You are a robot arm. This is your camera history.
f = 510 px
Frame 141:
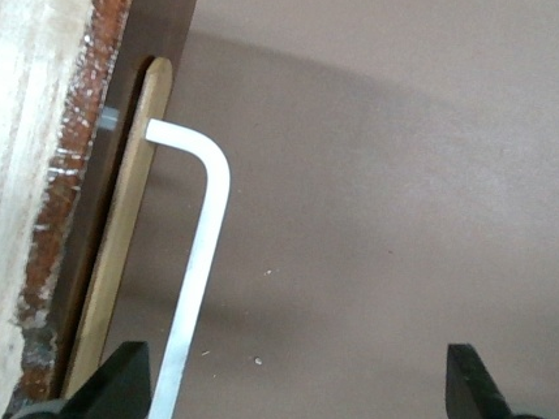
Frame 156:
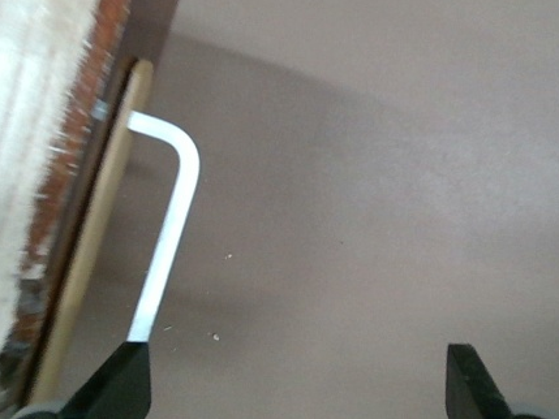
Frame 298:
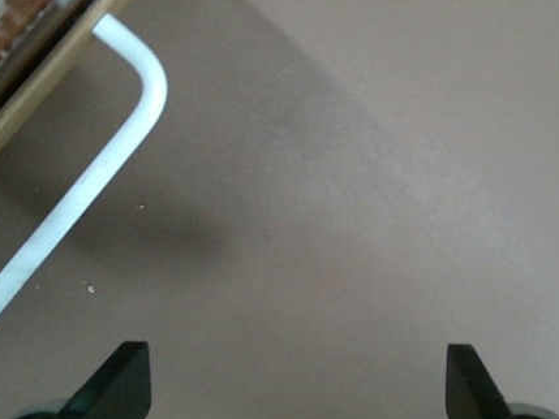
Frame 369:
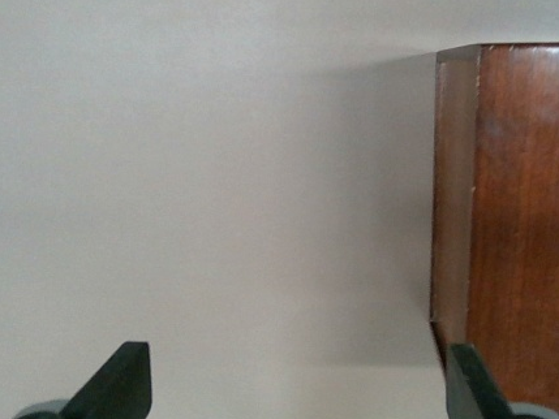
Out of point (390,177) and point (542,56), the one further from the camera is point (390,177).
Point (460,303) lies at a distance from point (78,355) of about 21.3 inches.
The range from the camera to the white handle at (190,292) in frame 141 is 10.1 inches.
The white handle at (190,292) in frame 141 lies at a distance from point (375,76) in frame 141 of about 6.7 inches.
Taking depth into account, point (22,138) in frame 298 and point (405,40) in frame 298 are 9.2 inches apart.
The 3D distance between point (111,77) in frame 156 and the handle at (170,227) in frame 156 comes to 2.4 inches.
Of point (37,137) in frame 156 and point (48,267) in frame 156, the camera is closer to point (48,267) in frame 156.
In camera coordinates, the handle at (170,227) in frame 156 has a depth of 8.0 inches.
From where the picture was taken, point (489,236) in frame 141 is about 12.2 inches away.
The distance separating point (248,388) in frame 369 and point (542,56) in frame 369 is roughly 22.2 inches.
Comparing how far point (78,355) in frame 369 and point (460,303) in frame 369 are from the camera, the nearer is point (460,303) in frame 369.
